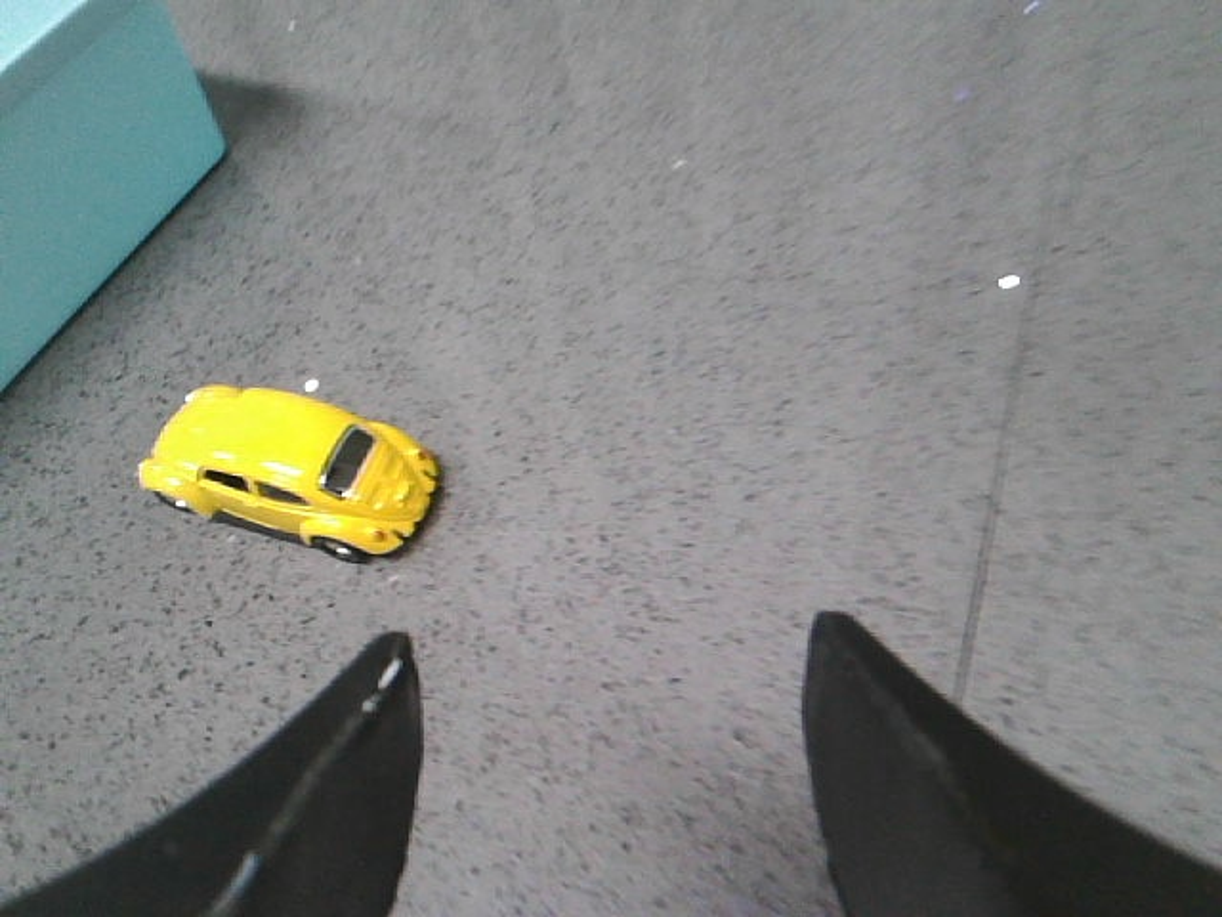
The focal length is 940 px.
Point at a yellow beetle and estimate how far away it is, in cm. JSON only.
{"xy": [291, 463], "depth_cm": 31.0}
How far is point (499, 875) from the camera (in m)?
0.27
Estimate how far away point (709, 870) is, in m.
0.26
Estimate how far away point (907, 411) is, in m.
0.34
